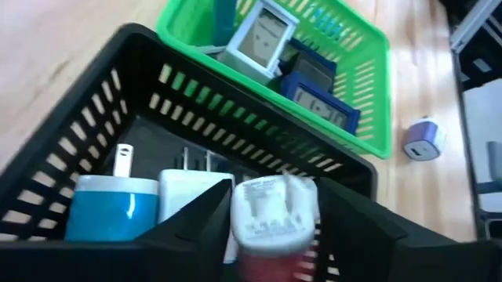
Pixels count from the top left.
Looking at the image, is the white charger seen at x=183, y=183 to the left or to the right of the gripper's fingertips?
A: left
B: right
A
where is the black basket seen at x=142, y=81 relative to the white charger seen at x=183, y=183 in camera left/right, up/down, forward/back terms?
A: right 22 millimetres; down 50 millimetres; forward 4 millimetres
B: right 22 millimetres; up 50 millimetres; forward 4 millimetres
C: left 22 millimetres; up 50 millimetres; forward 4 millimetres
D: left 22 millimetres; down 50 millimetres; forward 4 millimetres
C
